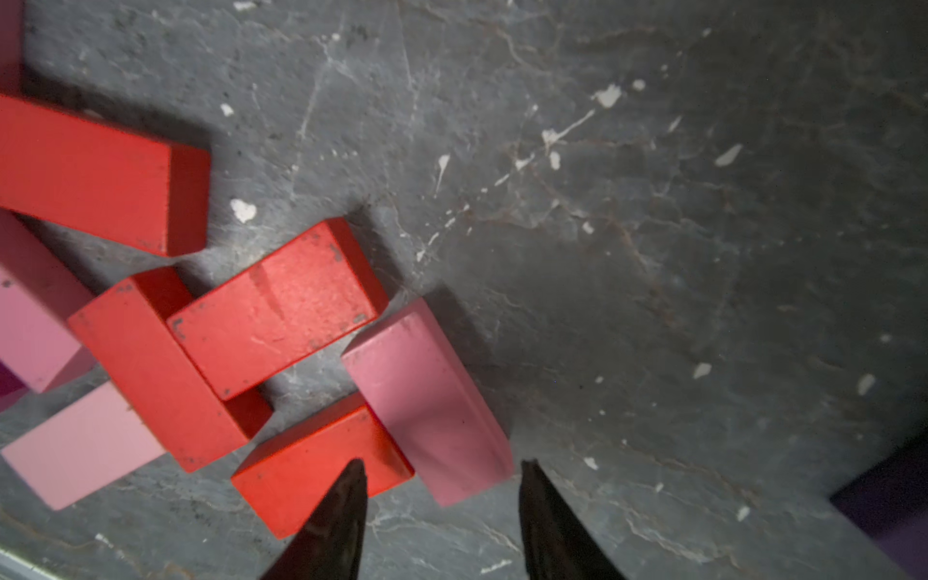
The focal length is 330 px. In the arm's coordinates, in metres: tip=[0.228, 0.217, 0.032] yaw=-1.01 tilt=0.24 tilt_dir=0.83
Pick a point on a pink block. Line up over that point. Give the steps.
Pink block: pixel (426, 396)
Where the gripper would land: (450, 456)
Offset right in the image ≈ -0.007 m
Offset up in the image ≈ 0.020 m
Image right, in the arm's axes = (cos(yaw), sin(yaw)) = (cos(-1.01), sin(-1.01)) = (0.532, -0.847)
Image up, in the arm's axes = (-sin(yaw), cos(yaw)) = (0.847, 0.532)
Move = offset right × image right + offset up × image up = -0.007 × (0.532, -0.847) + 0.020 × (0.847, 0.532) = (0.013, 0.017) m
New position = tip + move = (0.228, 0.217) + (0.013, 0.017) = (0.241, 0.234) m
Length of the move = √(0.013² + 0.017²) = 0.021 m
Lined up to begin with (within 0.02 m)? 0.021 ≥ 0.02, so no
